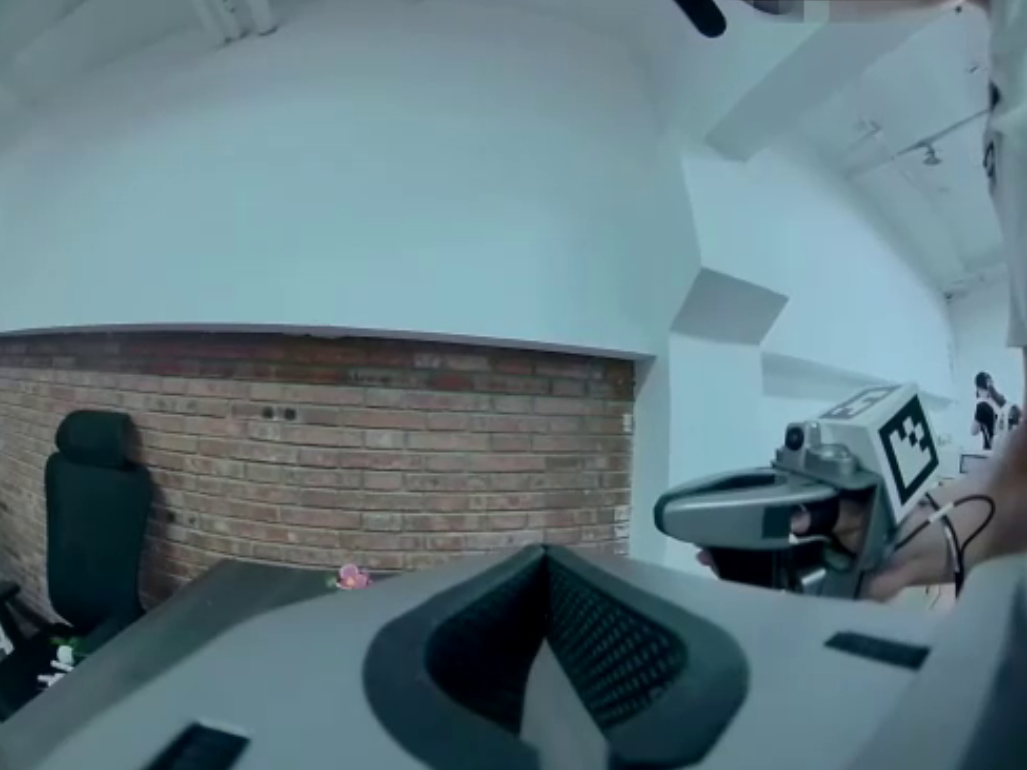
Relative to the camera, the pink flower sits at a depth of 50.0cm.
